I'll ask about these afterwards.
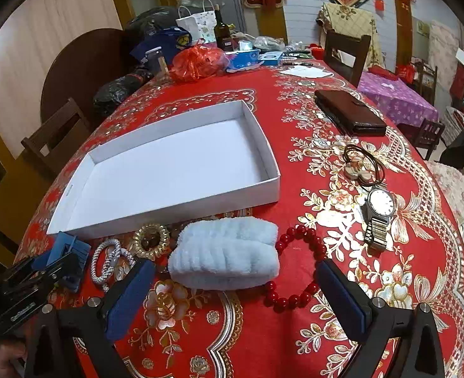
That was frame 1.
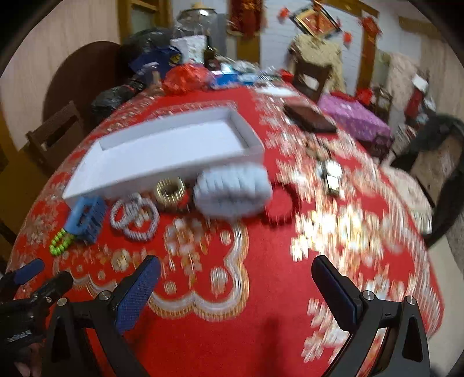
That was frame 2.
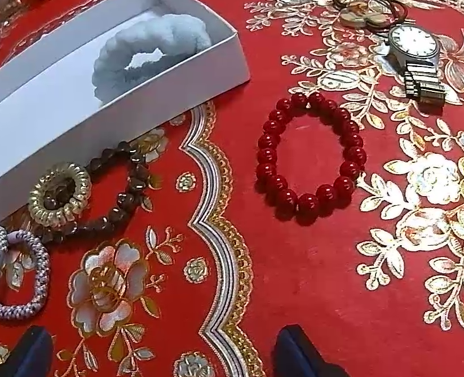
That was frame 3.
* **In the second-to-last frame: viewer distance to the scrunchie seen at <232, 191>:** 17 centimeters
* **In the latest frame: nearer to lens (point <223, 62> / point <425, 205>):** Point <425, 205>
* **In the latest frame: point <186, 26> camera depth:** 19 centimeters
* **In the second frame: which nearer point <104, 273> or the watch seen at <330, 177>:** Point <104, 273>
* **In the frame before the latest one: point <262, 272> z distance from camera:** 16 centimeters
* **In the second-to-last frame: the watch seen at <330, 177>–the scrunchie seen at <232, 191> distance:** 16 centimeters
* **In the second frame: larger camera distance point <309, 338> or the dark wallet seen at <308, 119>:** The dark wallet seen at <308, 119>
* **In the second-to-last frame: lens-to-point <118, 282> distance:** 15 centimeters
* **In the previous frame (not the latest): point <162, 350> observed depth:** 11 centimeters
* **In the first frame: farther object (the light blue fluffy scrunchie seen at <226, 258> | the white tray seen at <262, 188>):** The white tray
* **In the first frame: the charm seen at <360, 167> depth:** 20 centimeters
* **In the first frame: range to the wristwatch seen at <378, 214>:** 15 centimeters
